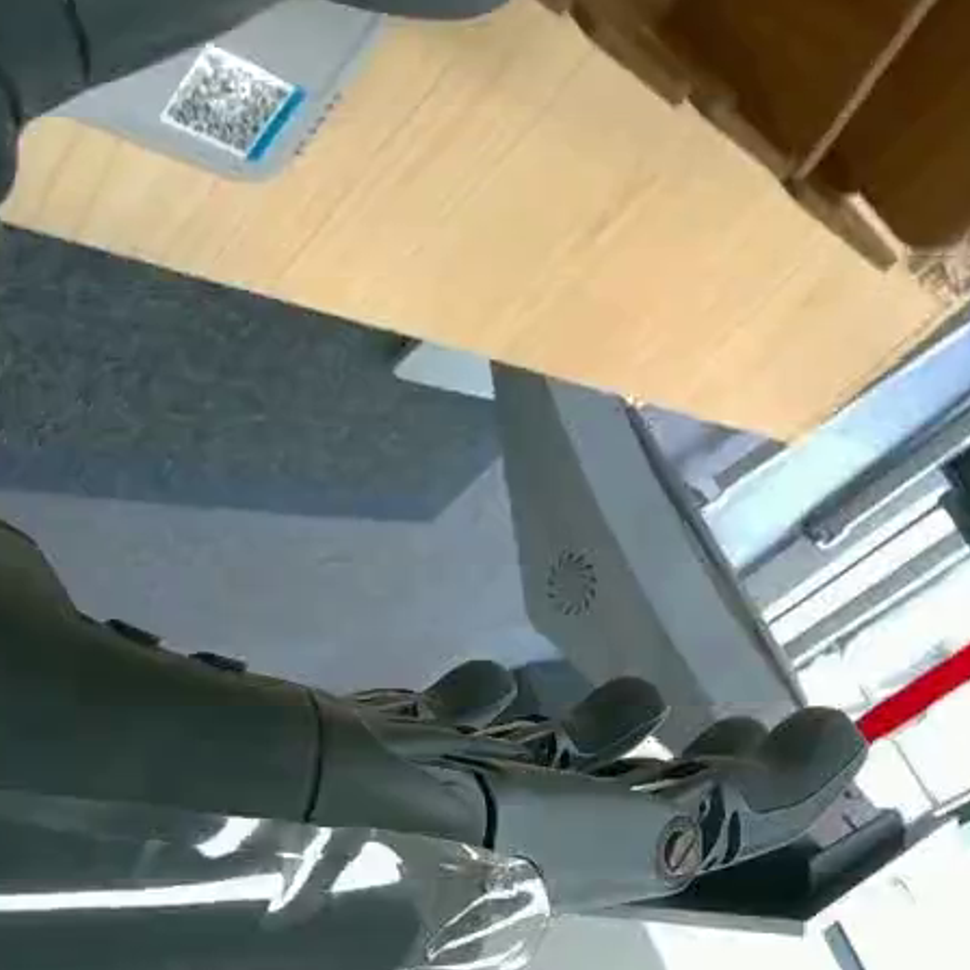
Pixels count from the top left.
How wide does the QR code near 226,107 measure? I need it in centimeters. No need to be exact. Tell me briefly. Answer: The QR code near 226,107 measures 2 centimeters across.
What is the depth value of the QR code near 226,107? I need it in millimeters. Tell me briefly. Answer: Measured from the camera, the QR code near 226,107 is 210 millimeters away.
